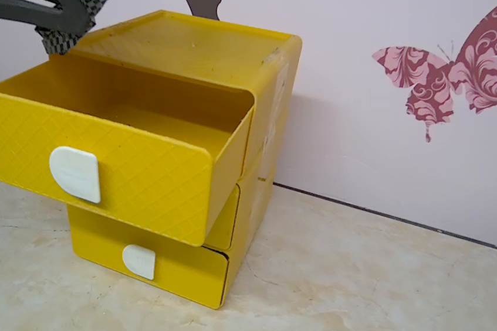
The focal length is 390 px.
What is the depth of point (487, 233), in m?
0.607
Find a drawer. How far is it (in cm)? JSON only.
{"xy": [183, 269], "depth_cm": 40.4}
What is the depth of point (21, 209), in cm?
52.6
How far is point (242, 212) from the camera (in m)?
0.378
